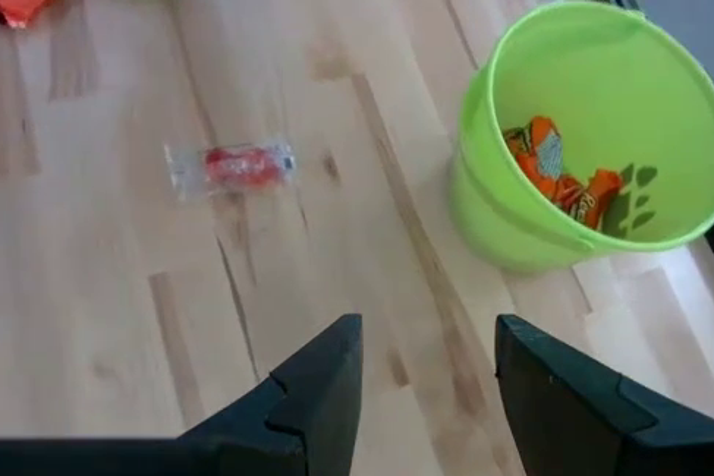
Q: A lid slides in horizontally and hides the green cup near (597, 132) only after hiding the small red candy near (230, 166). From which side of the image does it enter: right or left? Format: JSON
A: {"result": "left"}
Q: If the image were rotated 180 degrees in its own plane, which side of the green cup near (597, 132) would the small red candy near (230, 166) be on, right or left? Format: JSON
A: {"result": "right"}
